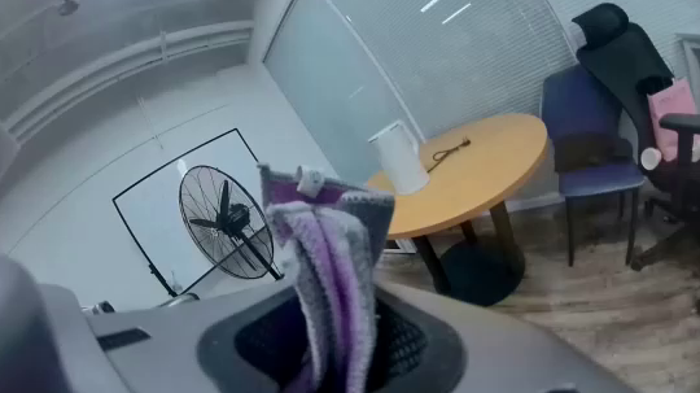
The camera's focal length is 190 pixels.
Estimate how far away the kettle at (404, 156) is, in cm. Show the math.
Actual size ~ 14.6 cm
Edge pixels: (383, 168), (417, 150)
Size in the image = sqrt((417 - 383)**2 + (168 - 150)**2) = 38 px
Distance = focal length * actual size / size in the image = 190 * 14.6 / 38 = 73.0 cm
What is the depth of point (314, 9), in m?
1.291
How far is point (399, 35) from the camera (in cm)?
106.4
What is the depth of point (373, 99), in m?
1.446
